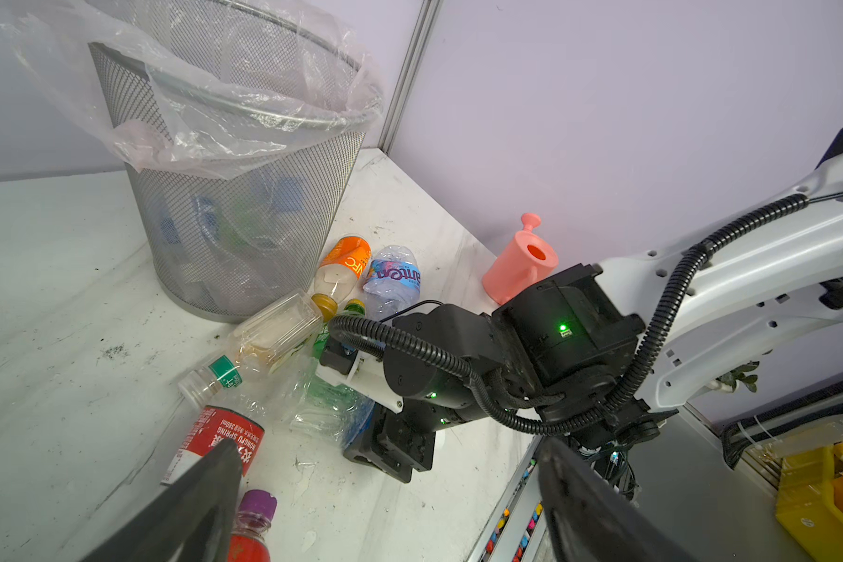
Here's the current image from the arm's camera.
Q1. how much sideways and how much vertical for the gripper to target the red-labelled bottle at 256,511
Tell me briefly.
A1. Correction is 11.9 centimeters to the left and 21.1 centimeters down.

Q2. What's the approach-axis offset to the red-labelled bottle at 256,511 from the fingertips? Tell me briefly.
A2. Close to 10.4 centimeters.

